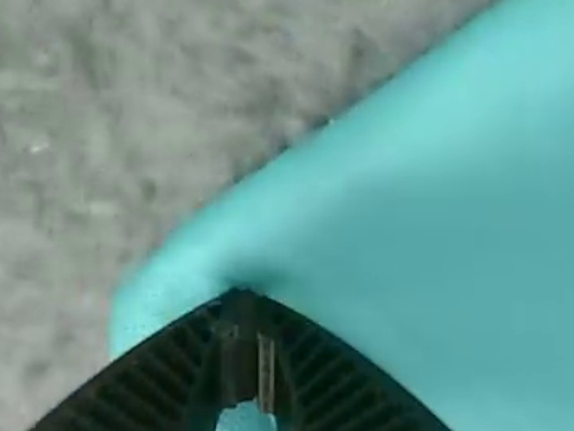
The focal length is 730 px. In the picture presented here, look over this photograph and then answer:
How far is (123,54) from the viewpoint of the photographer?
12.8cm

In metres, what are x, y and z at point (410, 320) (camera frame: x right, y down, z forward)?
(0.024, 0.021, 0.145)

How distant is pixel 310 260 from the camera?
0.454 ft

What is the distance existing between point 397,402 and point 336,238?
0.04 m

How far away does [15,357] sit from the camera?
6.67 inches

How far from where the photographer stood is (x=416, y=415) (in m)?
0.10

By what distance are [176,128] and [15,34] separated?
3.2cm

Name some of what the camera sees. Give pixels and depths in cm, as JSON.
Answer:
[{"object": "teal shirt", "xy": [552, 212], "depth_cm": 13.0}]

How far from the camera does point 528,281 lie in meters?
0.14

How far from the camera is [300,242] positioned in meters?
0.14

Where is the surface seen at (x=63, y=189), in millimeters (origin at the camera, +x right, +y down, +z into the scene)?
(-44, -5, 145)

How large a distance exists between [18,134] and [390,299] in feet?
0.26

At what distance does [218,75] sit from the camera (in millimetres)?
129

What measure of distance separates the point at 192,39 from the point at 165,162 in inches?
1.01

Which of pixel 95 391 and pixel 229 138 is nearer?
pixel 95 391

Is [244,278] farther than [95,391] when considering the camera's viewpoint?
Yes

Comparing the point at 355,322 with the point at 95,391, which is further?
the point at 355,322

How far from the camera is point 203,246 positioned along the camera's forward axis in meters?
0.14
